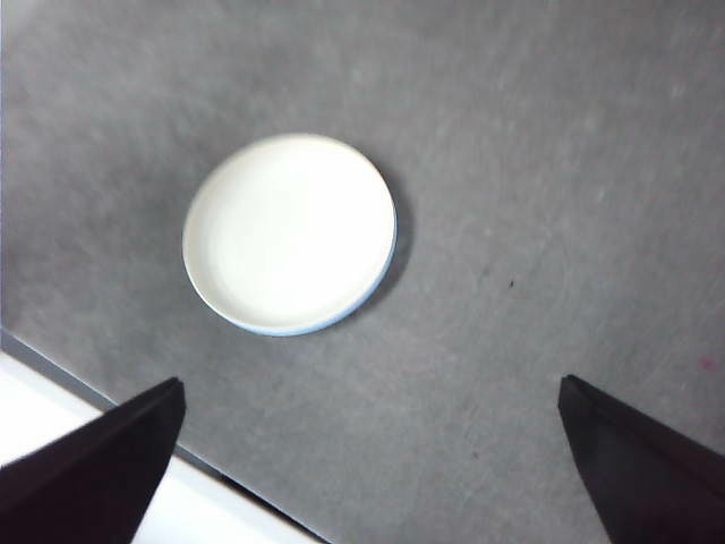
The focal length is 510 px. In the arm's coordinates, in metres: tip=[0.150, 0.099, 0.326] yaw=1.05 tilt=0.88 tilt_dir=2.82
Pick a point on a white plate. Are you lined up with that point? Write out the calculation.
White plate: pixel (288, 244)
Going straight down, the gripper lands at: (462, 496)
Error right in the image: about -0.151 m
Error up in the image: about 0.223 m
Image right, in the arm's axes = (cos(yaw), sin(yaw)) = (cos(1.05), sin(1.05)) = (0.498, 0.867)
Image up, in the arm's axes = (-sin(yaw), cos(yaw)) = (-0.867, 0.498)
Move = error right * image right + error up * image up = -0.151 * (0.498, 0.867) + 0.223 * (-0.867, 0.498) = (-0.269, -0.020) m
Goal = tip + move = (0.150, 0.099) + (-0.269, -0.020) = (-0.119, 0.079) m
Distance to move = sqrt((-0.269)^2 + (-0.020)^2) = 0.270 m
Lined up (within 0.02 m)? 0.270 >= 0.02, so no
